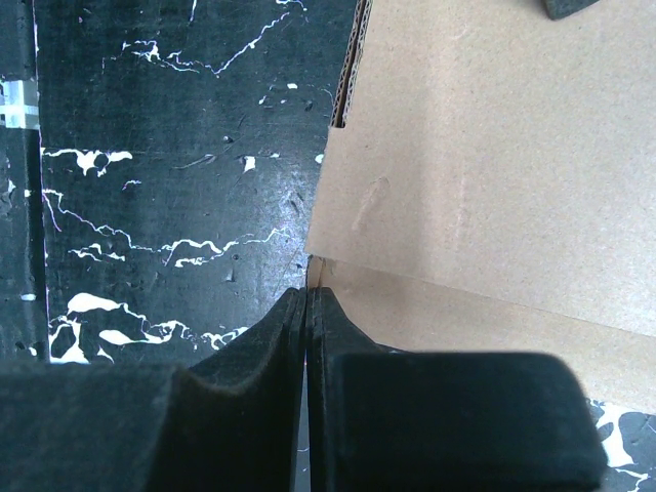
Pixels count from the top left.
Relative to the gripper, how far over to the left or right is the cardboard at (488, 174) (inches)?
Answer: 2.2 to the right
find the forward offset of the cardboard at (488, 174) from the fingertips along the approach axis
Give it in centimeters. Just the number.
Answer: 0.9
